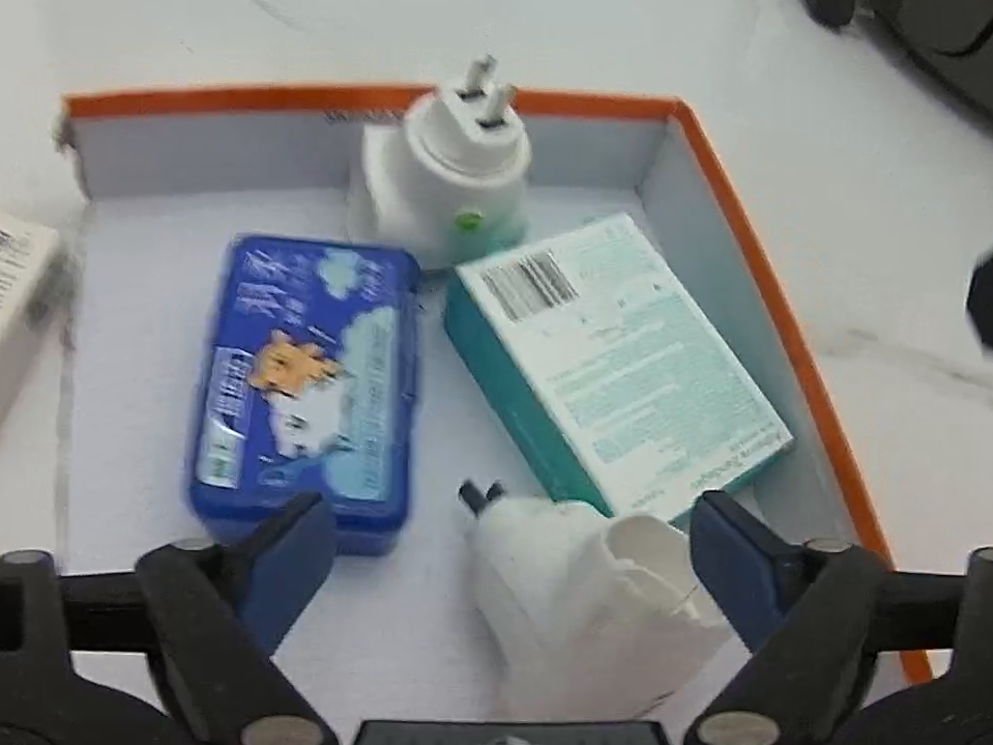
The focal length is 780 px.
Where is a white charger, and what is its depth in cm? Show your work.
Position in the image: (440, 180)
Edges: (404, 116), (486, 253)
Apparent size = √((486 - 404)² + (253 - 116)²) = 160 px
Actual size ≈ 5.0 cm
Distance = focal length · actual size / apparent size = 780 · 5.0 / 160 = 24.4 cm
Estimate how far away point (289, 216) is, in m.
0.268
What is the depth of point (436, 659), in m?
0.199
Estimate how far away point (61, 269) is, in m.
0.222
